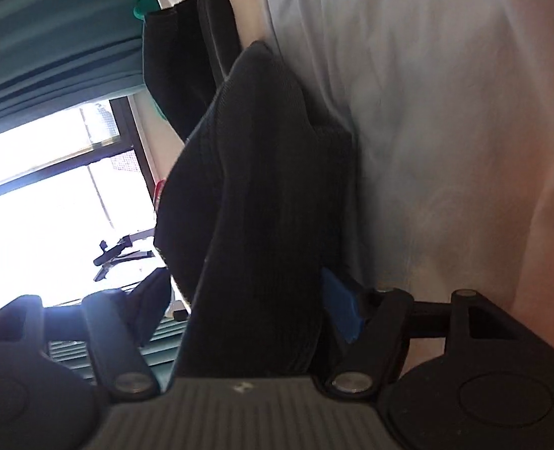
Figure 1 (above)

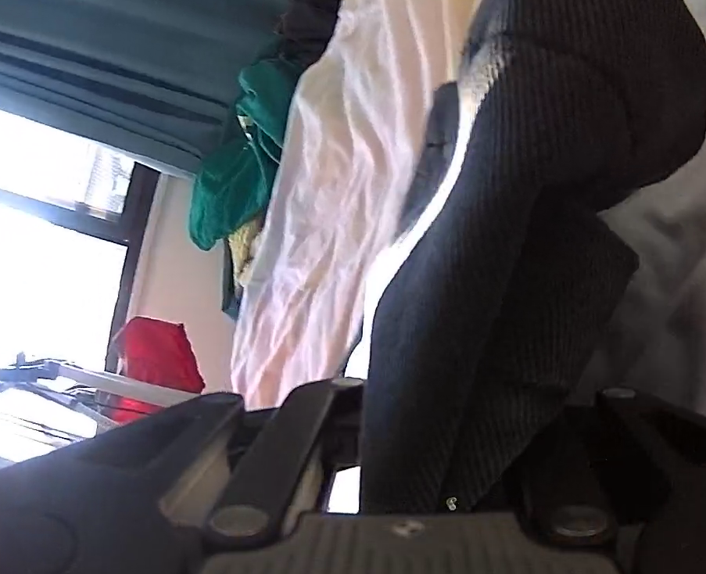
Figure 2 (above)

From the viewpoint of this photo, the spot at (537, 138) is 0.06 meters away.
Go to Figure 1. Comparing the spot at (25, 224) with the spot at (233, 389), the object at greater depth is the spot at (25, 224).
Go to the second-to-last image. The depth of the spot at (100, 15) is 1.28 meters.
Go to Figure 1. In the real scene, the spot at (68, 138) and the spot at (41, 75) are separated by 0.40 meters, point to point.
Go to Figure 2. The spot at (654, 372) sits 0.14 meters from the camera.
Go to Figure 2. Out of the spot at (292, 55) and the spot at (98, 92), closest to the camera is the spot at (292, 55).
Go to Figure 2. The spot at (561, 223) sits 0.07 meters from the camera.
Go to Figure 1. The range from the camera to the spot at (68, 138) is 1.63 meters.
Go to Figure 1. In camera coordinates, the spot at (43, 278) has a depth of 1.92 meters.
